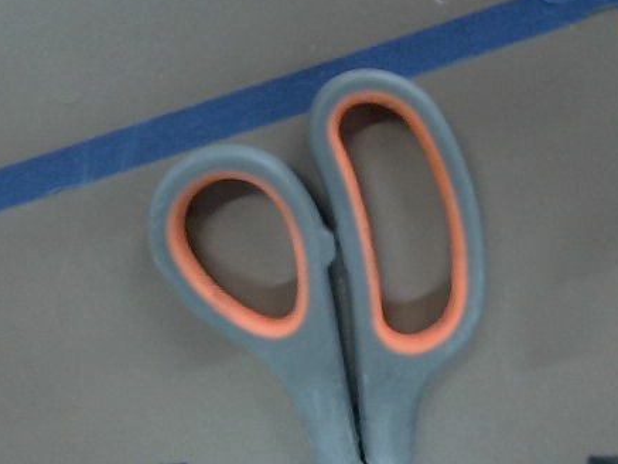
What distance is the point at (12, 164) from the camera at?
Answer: Roughly 16.6 centimeters.
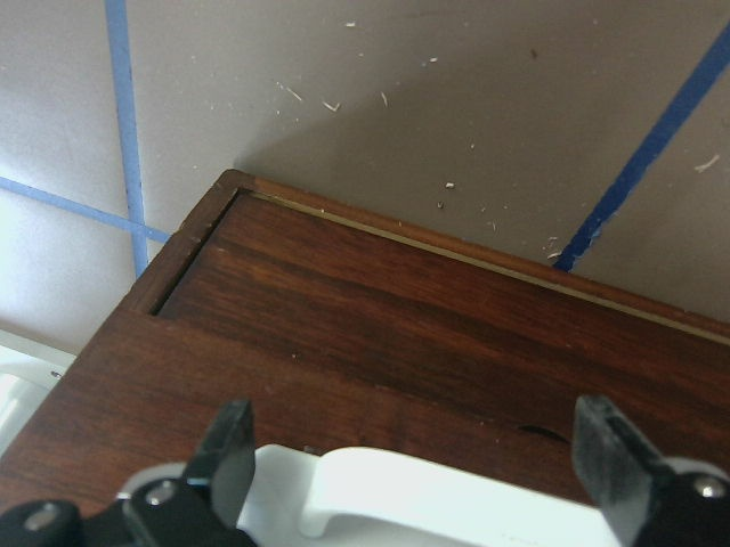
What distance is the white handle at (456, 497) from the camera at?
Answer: Roughly 17.1 centimeters.
